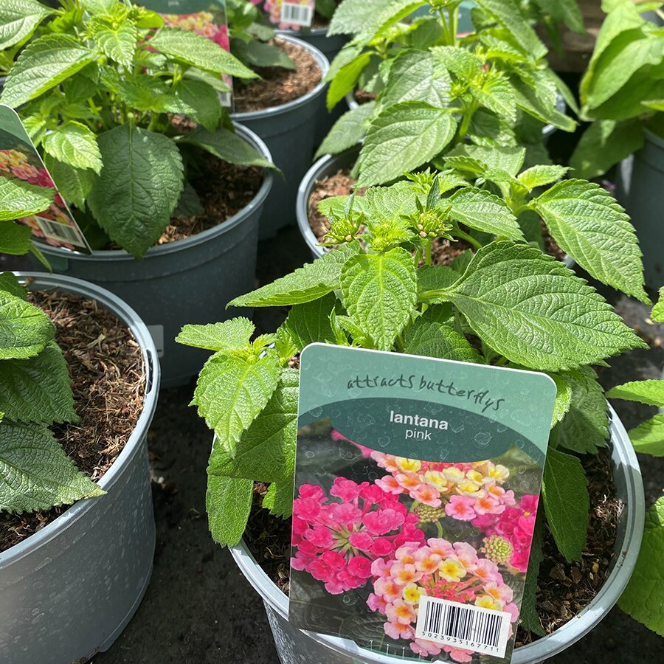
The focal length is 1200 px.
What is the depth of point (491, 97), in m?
0.588
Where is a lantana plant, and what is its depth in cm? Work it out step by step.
Position in the image: (421, 323)
Edges: (196, 386), (646, 297)
Apparent span = √((646 - 196)² + (386 - 297)²) = 459 px
Real span ≈ 18.3 cm
Distance = focal length · real span / apparent span = 1200 · 18.3 / 459 = 47.8 cm
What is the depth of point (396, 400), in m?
0.432
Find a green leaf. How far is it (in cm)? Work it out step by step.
Position in the image: (537, 309)
Edges: (463, 275), (643, 346)
Apparent span = √((643 - 463)² + (346 - 275)²) = 193 px
Real span ≈ 7.6 cm
Distance = focal length · real span / apparent span = 1200 · 7.6 / 193 = 47.3 cm
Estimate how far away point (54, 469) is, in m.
0.511
